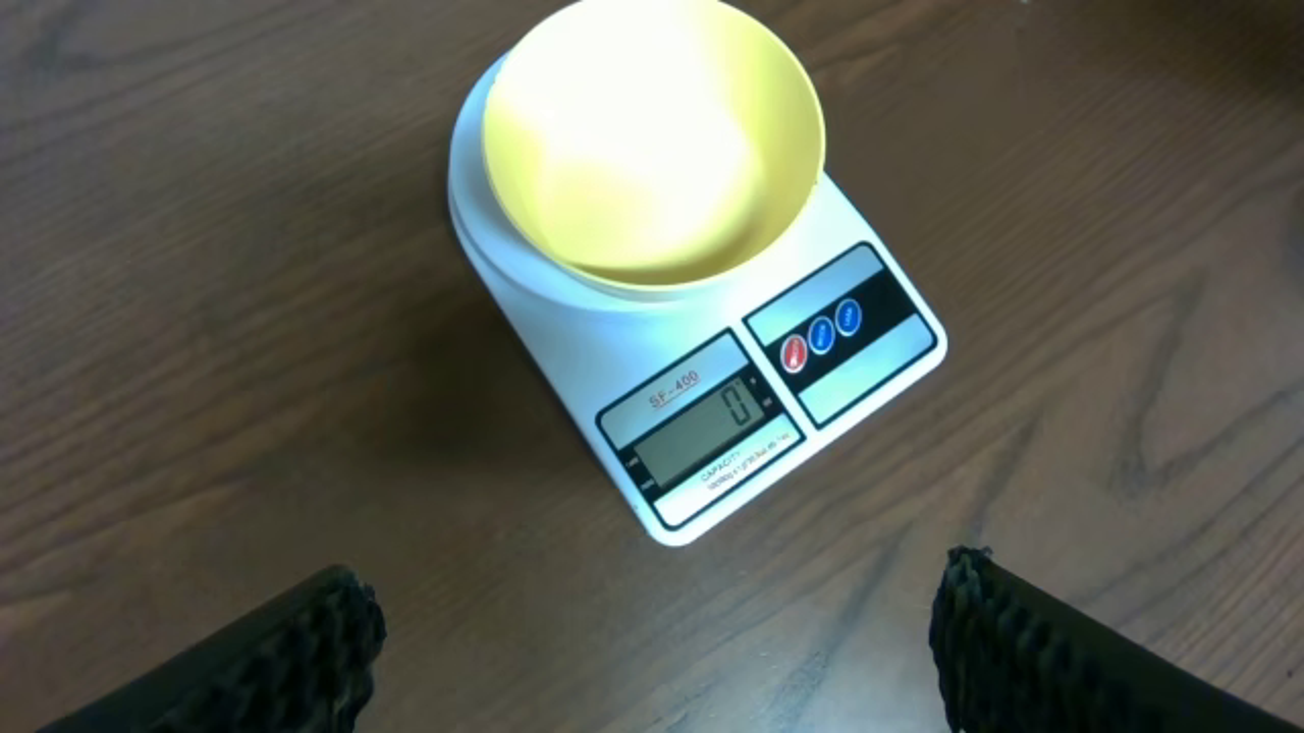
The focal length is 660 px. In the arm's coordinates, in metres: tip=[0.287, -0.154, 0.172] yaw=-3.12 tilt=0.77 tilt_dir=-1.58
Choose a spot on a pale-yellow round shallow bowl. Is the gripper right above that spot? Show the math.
Pale-yellow round shallow bowl: pixel (642, 141)
Spot straight below the gripper: (641, 589)
Offset right in the image ≈ -0.002 m
Offset up in the image ≈ 0.177 m
Image right, in the arm's axes = (cos(yaw), sin(yaw)) = (cos(-3.12), sin(-3.12)) = (-1.000, -0.022)
Image up, in the arm's axes = (-sin(yaw), cos(yaw)) = (0.022, -1.000)
Move = offset right · image right + offset up · image up = -0.002 · (-1.000, -0.022) + 0.177 · (0.022, -1.000) = (0.006, -0.177) m
New position = tip + move = (0.287, -0.154) + (0.006, -0.177) = (0.293, -0.331) m
Length of the move = √(0.006² + (-0.177)²) = 0.177 m
Lined up (within 0.02 m)? 0.177 ≥ 0.02, so no
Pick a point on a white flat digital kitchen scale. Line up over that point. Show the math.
White flat digital kitchen scale: pixel (551, 334)
Spot straight below the gripper: (641, 589)
Offset right in the image ≈ -0.038 m
Offset up in the image ≈ 0.098 m
Image right, in the arm's axes = (cos(yaw), sin(yaw)) = (cos(-3.12), sin(-3.12)) = (-1.000, -0.022)
Image up, in the arm's axes = (-sin(yaw), cos(yaw)) = (0.022, -1.000)
Move = offset right · image right + offset up · image up = -0.038 · (-1.000, -0.022) + 0.098 · (0.022, -1.000) = (0.040, -0.097) m
New position = tip + move = (0.287, -0.154) + (0.040, -0.097) = (0.327, -0.251) m
Length of the move = √(0.040² + (-0.097)²) = 0.105 m
Lined up to begin with (within 0.02 m)? 0.105 ≥ 0.02, so no
